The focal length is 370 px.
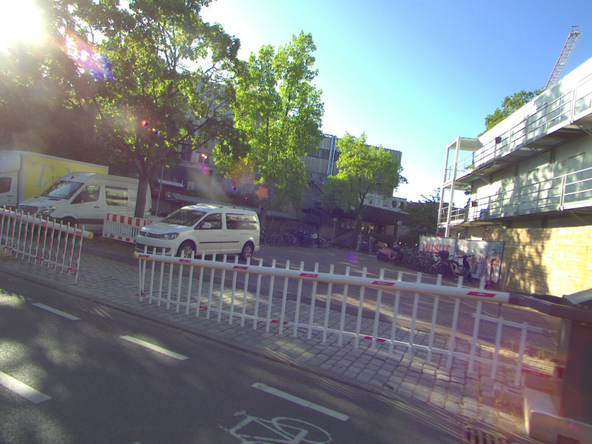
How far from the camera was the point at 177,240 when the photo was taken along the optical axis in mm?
10618

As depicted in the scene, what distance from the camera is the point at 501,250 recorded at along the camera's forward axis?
1606 centimetres

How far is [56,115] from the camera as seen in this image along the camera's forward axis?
902 inches

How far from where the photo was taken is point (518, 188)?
17876 mm

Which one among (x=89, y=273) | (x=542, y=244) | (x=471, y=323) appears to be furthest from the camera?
(x=542, y=244)

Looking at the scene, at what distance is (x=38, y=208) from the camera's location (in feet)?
42.2

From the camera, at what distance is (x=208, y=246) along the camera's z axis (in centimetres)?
1165

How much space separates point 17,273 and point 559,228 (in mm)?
17304

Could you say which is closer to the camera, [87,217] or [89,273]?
[89,273]

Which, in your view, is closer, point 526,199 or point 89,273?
point 89,273

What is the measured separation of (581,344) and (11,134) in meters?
25.4

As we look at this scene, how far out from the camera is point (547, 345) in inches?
259

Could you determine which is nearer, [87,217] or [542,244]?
[542,244]

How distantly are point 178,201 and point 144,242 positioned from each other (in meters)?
24.3

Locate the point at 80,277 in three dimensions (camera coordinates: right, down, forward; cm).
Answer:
(-466, 115, 775)

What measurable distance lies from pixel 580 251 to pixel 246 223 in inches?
411

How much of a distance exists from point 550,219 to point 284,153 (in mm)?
17902

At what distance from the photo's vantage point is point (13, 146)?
19.5 m

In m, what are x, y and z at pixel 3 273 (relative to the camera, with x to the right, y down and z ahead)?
(-6.09, 1.03, 7.44)

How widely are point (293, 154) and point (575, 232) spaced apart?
1967 centimetres

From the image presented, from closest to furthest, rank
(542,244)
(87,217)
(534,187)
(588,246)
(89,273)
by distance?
(89,273), (588,246), (542,244), (87,217), (534,187)

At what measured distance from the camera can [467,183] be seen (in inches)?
953

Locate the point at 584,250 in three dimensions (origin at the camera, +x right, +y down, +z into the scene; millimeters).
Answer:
(8152, 785, 10475)
